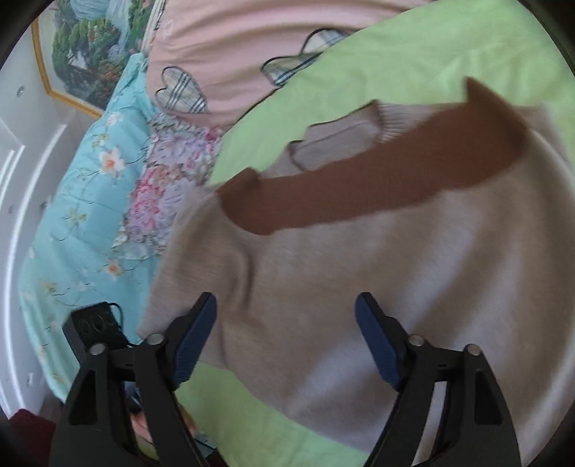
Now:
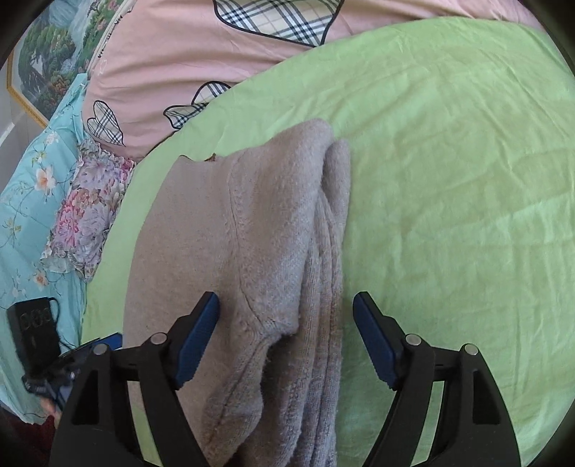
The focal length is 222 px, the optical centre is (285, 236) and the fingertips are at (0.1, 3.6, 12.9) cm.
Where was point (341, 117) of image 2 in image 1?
[524, 76]
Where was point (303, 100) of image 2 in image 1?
[466, 50]
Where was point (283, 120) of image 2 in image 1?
[453, 68]
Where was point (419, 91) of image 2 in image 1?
out of view
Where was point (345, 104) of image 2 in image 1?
[521, 63]
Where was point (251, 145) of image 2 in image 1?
[425, 92]
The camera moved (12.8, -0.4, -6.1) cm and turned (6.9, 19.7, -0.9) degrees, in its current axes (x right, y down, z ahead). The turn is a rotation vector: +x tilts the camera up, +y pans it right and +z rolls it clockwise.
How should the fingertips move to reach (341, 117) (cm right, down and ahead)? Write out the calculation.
In image 1: (524, 76)
Lens distortion: too large to triangulate
Depth ~ 21.0 cm
Right of the camera ~ 6.1 cm
Down from the camera ~ -12.9 cm
From the fingertips = (right, down, depth) - fingertips = (6.1, -12.9, 21.0) - (0.1, 3.6, 12.9) = (6.0, -16.5, 8.1) cm
Between the fingers? no
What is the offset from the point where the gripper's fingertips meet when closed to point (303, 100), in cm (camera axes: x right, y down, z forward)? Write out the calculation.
In image 1: (466, 50)
Lens distortion: too large to triangulate
Depth ~ 25.6 cm
Right of the camera ~ 2.3 cm
Down from the camera ~ -18.2 cm
From the fingertips = (right, down, depth) - fingertips = (2.3, -18.2, 25.6) - (0.1, 3.6, 12.9) = (2.2, -21.8, 12.7) cm
Between the fingers? no
